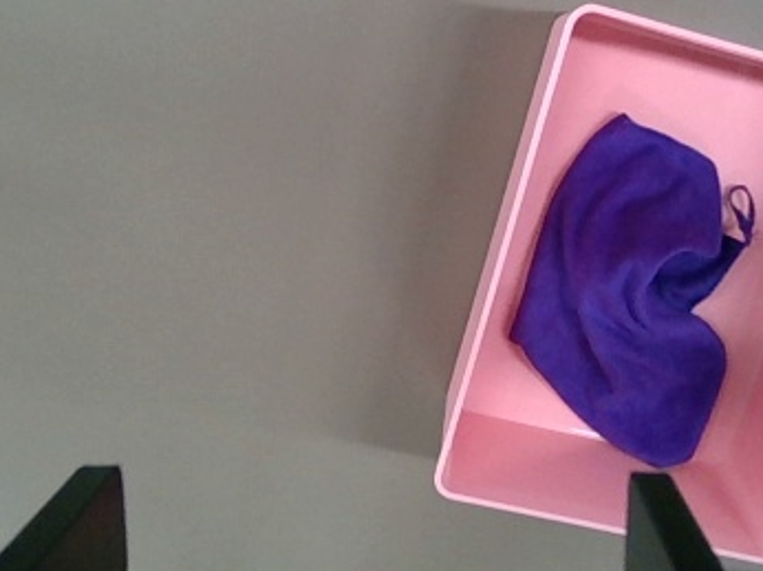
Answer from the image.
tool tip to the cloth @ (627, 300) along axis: 41.0 centimeters
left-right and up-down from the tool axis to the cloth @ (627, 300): right 14.0 centimeters, then down 7.1 centimeters
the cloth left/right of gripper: right
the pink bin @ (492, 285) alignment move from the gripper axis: right 4.5 centimeters, then down 4.5 centimeters
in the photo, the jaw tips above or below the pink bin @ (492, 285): below
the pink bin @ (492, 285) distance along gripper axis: 35.2 centimeters
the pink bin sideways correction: right 4.5 centimeters
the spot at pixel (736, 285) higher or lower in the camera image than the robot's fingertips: higher
